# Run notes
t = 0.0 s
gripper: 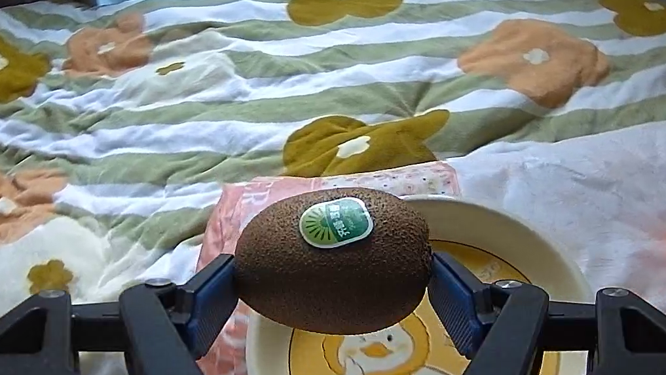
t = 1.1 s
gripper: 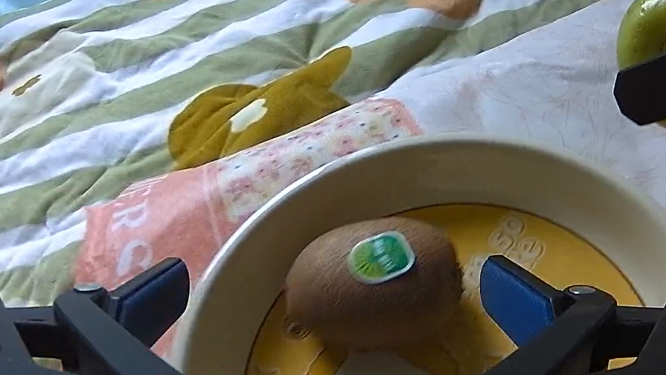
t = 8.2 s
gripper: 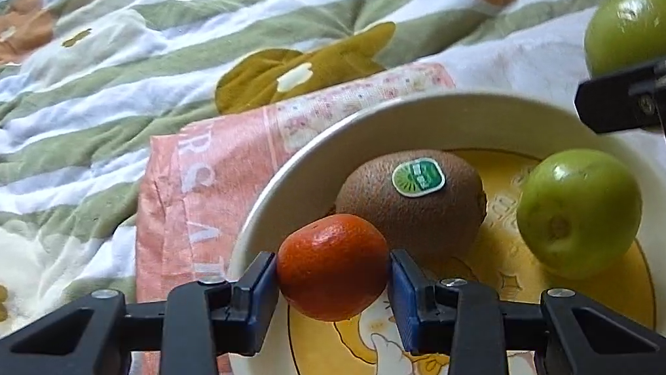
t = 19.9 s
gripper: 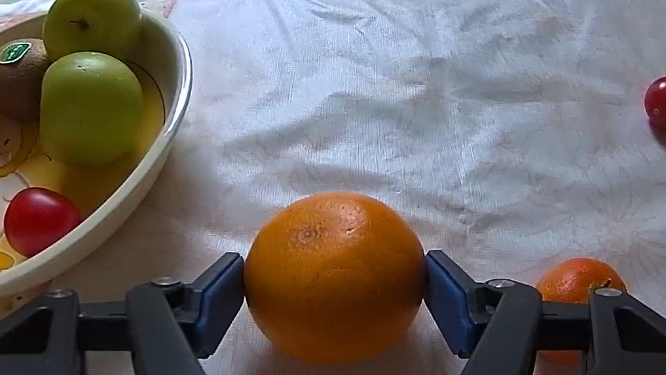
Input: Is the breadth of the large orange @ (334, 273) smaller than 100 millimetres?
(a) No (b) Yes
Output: b
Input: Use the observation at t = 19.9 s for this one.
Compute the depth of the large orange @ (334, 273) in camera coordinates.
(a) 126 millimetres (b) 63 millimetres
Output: a
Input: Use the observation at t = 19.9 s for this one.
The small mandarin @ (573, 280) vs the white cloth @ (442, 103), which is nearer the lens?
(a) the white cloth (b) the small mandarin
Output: b
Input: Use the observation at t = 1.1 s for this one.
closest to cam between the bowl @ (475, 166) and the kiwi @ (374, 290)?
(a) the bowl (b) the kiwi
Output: b
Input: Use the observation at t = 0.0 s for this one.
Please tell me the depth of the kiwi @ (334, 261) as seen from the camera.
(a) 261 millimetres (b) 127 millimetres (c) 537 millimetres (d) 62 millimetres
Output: b
